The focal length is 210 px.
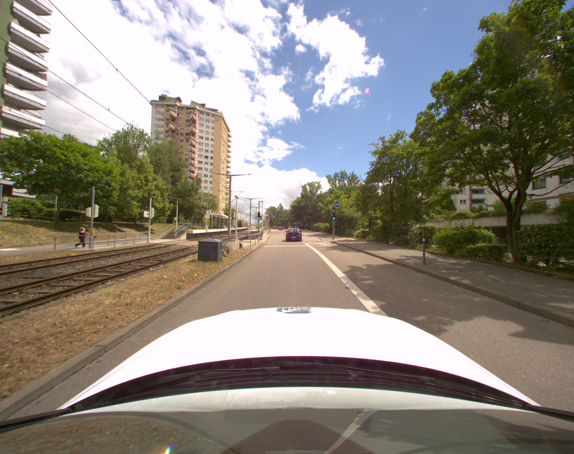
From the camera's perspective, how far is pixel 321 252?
12838mm

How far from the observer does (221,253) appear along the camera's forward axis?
855 cm

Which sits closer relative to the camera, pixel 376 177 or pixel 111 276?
pixel 111 276

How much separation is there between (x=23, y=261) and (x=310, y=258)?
41.4 feet

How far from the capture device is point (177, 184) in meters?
56.9

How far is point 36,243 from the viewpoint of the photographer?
16.7 metres

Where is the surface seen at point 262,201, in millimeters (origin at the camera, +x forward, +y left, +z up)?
(28749, 3857, 3230)

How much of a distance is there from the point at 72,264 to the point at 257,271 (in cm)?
793

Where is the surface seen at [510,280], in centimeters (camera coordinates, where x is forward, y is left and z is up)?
(535, -547, -133)

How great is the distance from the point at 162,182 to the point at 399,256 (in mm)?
36958

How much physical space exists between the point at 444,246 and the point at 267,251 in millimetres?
9534

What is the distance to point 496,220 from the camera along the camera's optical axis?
2268 centimetres

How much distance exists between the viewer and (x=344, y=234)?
1193 inches

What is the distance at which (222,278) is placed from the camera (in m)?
6.41

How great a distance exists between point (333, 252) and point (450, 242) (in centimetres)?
551

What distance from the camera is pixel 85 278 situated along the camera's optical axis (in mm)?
6730

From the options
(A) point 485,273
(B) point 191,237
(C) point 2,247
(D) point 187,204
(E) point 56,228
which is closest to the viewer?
(A) point 485,273

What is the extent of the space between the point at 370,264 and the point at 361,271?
4.77 ft

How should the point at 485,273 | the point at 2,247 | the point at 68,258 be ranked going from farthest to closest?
1. the point at 2,247
2. the point at 68,258
3. the point at 485,273

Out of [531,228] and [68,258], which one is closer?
[531,228]

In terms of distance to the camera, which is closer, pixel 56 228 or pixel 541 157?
pixel 541 157

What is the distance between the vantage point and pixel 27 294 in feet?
17.2

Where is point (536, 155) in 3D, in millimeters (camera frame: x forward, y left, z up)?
(7314, -8358, 2358)
